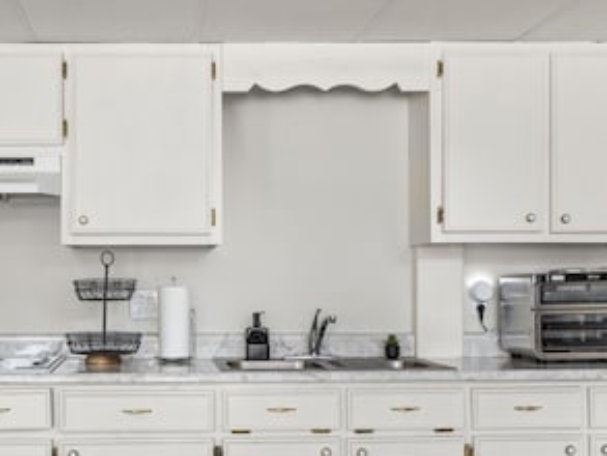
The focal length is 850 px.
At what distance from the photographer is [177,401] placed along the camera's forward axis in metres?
3.12

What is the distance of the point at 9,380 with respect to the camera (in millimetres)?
3017

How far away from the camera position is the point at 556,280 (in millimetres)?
3588

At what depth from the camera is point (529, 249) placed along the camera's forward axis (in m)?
4.06

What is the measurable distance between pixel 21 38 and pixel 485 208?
2.01 m

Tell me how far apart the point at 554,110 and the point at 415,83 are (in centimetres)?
57

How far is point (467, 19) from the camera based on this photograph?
11.4 ft

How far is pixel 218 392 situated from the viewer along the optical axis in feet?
10.3

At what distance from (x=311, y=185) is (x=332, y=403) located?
1117mm

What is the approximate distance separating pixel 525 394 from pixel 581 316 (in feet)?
1.44

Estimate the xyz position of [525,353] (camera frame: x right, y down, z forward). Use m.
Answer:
(0.90, 0.53, 3.68)

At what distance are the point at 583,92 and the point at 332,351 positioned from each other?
1.49 m

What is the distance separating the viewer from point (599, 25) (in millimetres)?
3629

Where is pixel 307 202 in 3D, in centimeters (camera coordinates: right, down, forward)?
(1, -11, 393)

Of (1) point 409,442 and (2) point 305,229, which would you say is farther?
(2) point 305,229

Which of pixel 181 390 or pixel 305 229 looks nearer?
pixel 181 390

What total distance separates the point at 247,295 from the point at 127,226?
2.32ft

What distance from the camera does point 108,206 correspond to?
3403 mm

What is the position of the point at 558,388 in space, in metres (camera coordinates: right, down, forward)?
(0.95, 0.61, 3.37)

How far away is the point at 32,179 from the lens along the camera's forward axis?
3315 millimetres
